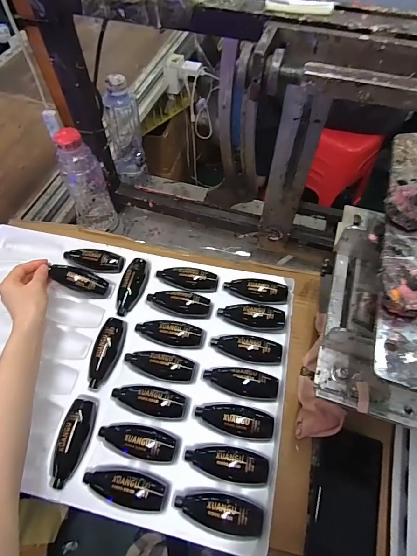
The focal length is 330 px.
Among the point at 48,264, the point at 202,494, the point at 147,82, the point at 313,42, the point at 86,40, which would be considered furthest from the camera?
the point at 86,40

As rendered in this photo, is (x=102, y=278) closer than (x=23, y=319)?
No

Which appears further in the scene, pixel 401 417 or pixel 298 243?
pixel 298 243

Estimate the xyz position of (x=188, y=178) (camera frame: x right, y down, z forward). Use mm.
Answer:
(-94, -473, 1578)

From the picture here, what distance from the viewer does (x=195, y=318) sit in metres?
0.524

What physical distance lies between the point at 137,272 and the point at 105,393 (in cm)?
19.4

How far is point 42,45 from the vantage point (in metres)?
0.430

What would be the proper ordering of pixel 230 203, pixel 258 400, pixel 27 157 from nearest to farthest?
pixel 258 400 → pixel 230 203 → pixel 27 157

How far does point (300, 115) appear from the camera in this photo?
383 mm

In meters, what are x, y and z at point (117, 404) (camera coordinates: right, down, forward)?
(-0.126, 0.175, 0.461)

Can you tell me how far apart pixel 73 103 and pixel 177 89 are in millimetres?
740

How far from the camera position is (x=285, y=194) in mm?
484

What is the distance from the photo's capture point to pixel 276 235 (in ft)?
1.804

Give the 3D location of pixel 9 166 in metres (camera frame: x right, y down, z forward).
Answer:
(-0.500, -0.281, 0.835)

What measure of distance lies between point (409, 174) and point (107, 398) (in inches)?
17.27

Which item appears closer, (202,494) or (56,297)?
(202,494)

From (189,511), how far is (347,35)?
21.03 inches

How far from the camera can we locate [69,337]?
20.07 inches

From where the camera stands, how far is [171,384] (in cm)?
47.4

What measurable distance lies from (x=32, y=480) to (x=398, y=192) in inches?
20.00

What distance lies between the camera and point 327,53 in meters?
0.326

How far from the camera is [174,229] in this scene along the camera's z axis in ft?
2.141

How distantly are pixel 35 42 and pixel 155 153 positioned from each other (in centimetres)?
91.7
